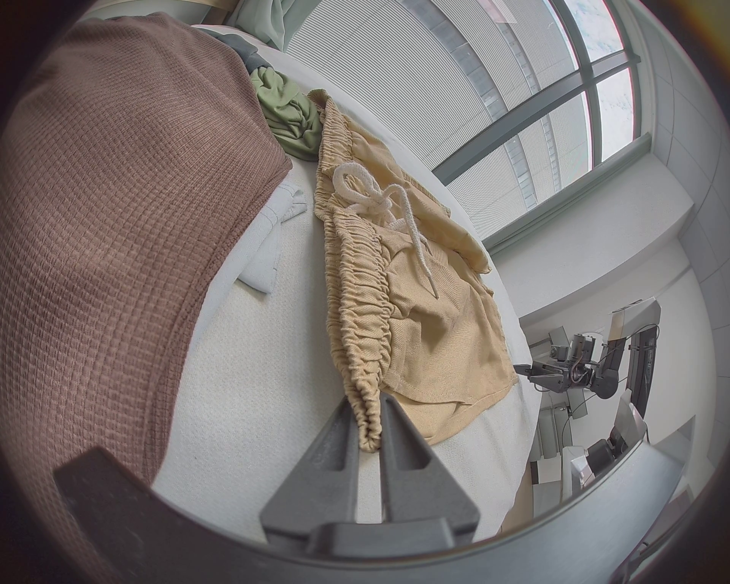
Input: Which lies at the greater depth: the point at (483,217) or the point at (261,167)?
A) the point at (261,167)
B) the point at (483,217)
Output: B)
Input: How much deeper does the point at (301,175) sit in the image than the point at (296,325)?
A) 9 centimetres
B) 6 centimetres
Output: B)
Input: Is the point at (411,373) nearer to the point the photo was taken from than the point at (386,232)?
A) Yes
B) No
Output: A)
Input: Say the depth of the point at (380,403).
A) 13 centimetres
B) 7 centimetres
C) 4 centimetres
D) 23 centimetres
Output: B)
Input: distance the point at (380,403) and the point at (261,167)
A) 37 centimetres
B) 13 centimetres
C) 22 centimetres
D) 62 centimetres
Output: B)
